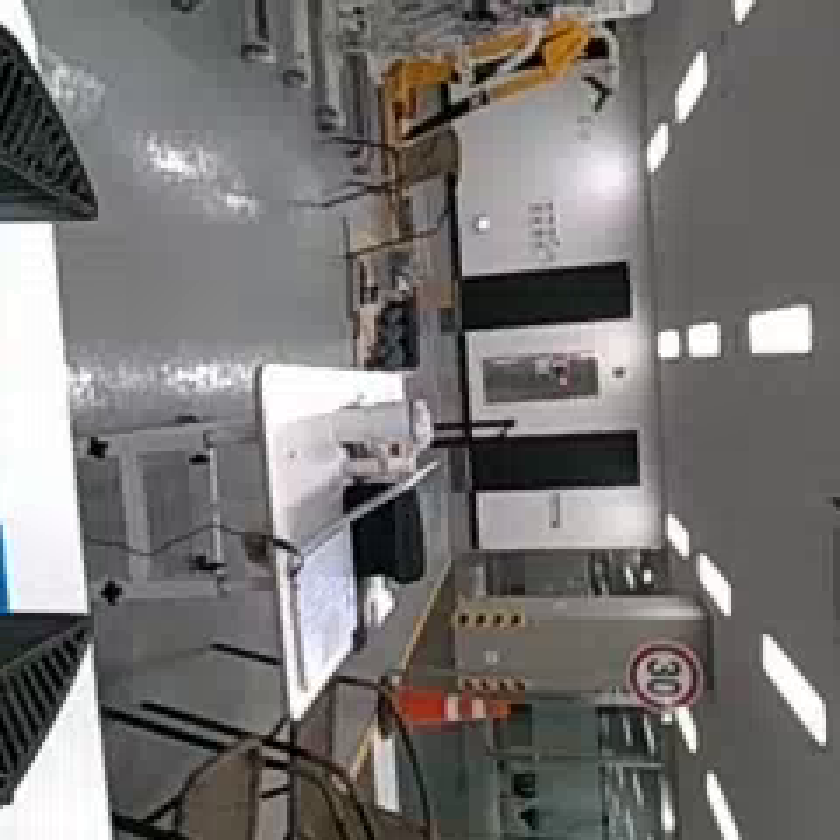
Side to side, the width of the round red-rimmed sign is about 1.5 feet.
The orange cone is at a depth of 15.7 feet.
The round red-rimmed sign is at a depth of 16.2 feet.
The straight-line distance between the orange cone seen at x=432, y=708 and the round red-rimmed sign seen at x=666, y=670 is 5.1 feet.
